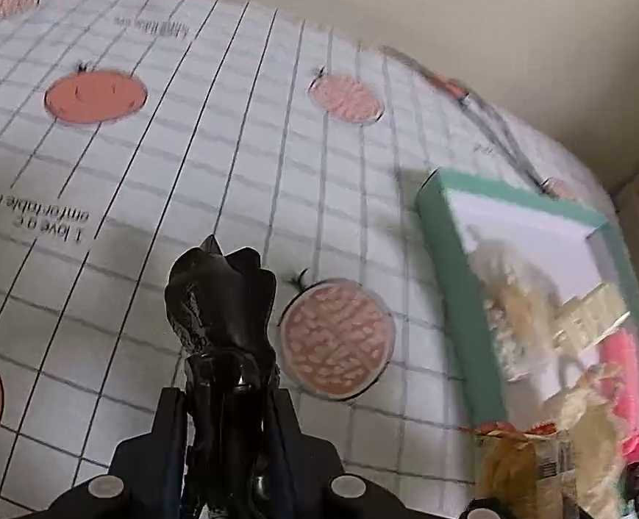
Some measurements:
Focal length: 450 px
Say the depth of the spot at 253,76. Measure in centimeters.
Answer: about 33 cm
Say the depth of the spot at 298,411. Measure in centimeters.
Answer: about 20 cm
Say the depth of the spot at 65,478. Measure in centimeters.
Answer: about 14 cm
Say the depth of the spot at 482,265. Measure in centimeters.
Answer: about 24 cm
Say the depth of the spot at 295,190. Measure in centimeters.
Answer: about 28 cm
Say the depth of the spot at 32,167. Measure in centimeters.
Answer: about 21 cm
